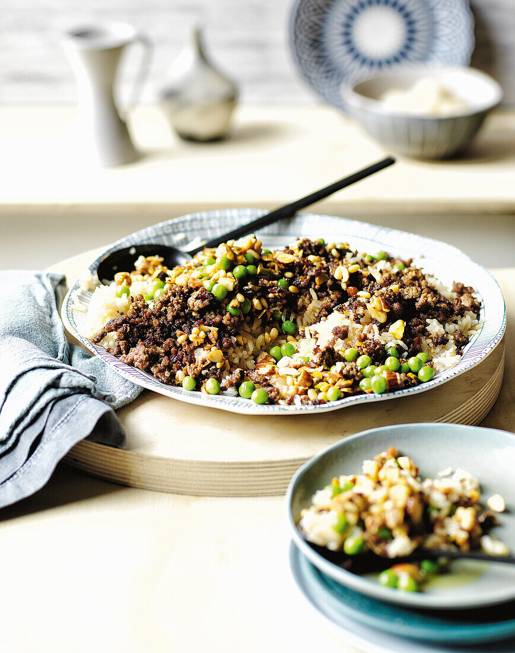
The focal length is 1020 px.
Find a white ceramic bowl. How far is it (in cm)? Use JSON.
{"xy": [422, 125], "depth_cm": 116.3}
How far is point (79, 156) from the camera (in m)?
1.274
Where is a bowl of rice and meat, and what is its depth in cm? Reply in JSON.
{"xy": [288, 317], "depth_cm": 78.2}
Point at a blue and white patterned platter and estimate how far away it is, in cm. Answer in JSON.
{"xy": [280, 237], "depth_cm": 89.9}
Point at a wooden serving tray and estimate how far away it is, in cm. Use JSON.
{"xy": [264, 437], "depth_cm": 69.9}
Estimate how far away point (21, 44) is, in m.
1.426
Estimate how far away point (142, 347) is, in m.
0.743
